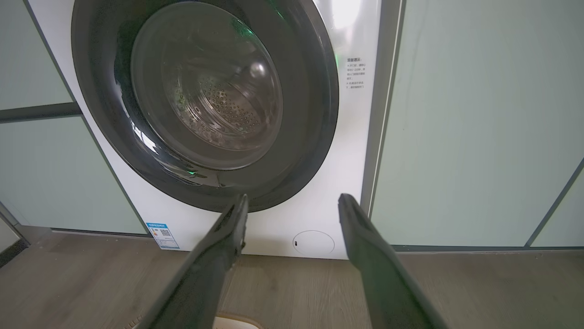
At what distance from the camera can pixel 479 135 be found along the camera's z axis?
0.424m

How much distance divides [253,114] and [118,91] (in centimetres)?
26.4

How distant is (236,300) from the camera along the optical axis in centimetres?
56.9

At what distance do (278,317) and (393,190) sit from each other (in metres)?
0.403

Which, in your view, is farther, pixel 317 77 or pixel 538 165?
pixel 538 165

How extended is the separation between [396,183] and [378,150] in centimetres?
9.8

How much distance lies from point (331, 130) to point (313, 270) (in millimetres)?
435

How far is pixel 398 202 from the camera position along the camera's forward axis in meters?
0.520

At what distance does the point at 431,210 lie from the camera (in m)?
0.526

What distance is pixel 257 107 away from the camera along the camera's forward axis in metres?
0.430

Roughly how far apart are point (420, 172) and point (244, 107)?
393 mm

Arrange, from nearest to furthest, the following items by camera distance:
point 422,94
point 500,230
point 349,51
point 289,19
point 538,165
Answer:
point 289,19, point 349,51, point 422,94, point 538,165, point 500,230

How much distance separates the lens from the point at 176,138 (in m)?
0.485

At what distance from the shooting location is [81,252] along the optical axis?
2.513ft

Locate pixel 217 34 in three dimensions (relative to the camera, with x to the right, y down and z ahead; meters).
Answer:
(-0.123, -0.215, 0.372)

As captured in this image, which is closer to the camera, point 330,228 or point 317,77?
point 317,77

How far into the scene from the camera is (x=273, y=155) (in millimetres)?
445

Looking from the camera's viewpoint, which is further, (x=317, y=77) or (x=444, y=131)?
(x=444, y=131)

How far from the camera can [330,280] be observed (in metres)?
0.601

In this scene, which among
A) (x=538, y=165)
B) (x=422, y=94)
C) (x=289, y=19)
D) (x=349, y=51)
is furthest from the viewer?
(x=538, y=165)

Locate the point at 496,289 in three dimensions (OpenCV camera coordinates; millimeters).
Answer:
(526, 321, 547)

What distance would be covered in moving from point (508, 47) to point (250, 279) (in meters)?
0.741

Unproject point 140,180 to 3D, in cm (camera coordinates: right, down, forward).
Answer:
(-37.5, 4.2, 55.4)
